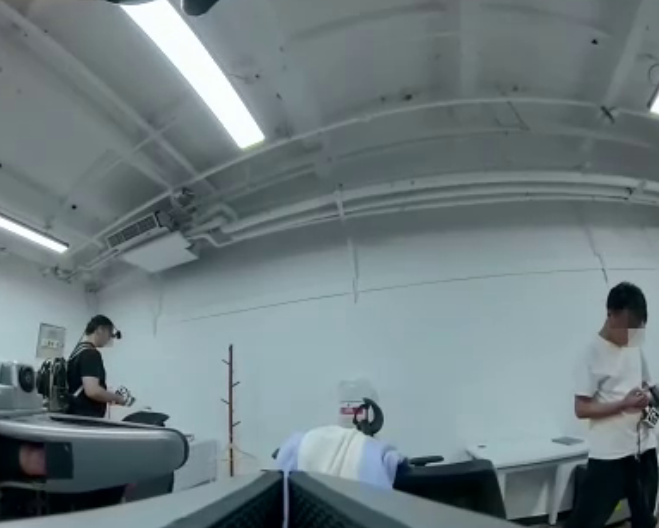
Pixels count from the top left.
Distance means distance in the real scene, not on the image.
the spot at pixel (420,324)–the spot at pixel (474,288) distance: 565 mm
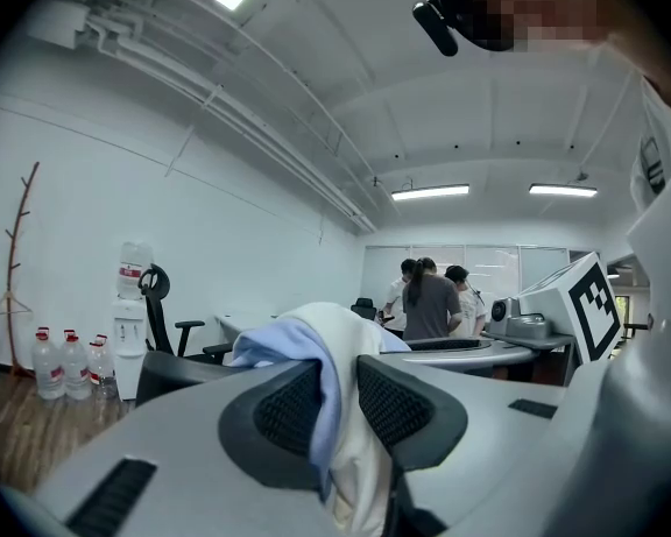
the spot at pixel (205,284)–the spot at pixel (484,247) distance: 4332 mm
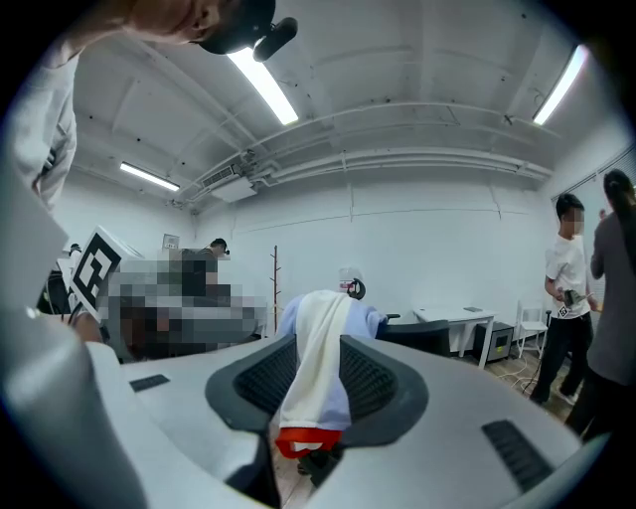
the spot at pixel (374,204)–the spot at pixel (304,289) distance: 1658 mm
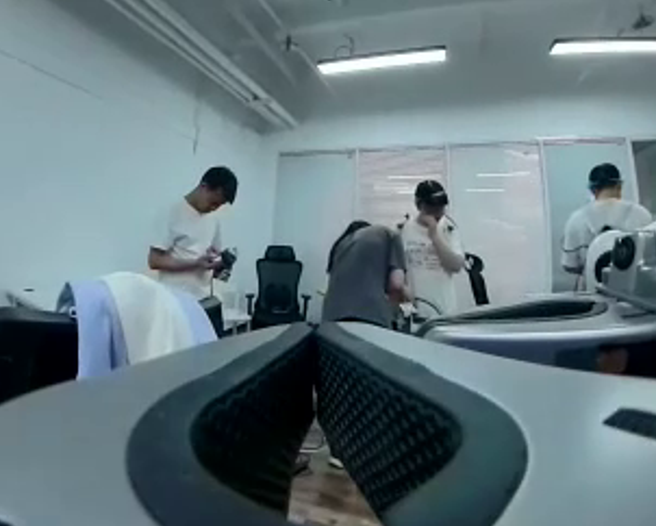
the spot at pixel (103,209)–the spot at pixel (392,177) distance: 2932 mm
